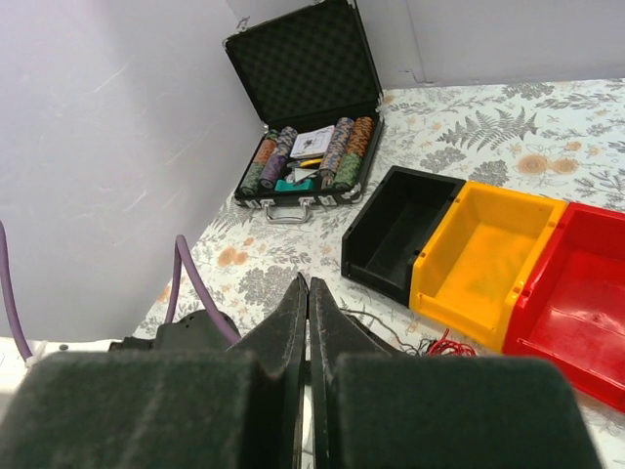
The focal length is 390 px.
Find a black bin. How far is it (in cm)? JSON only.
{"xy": [385, 239], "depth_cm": 60.9}
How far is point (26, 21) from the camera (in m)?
0.602
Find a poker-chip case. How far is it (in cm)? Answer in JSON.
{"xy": [305, 67], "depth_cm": 76.5}
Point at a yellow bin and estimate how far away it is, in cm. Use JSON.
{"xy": [472, 269], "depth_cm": 51.4}
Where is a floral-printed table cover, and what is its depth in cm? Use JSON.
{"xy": [545, 139], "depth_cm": 57.6}
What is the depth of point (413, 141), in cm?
70.6
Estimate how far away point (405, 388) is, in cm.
3.2
